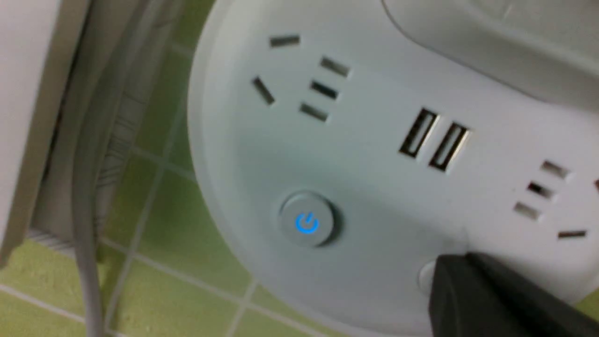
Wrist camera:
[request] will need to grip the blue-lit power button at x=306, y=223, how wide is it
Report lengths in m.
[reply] Approx. 0.015 m.
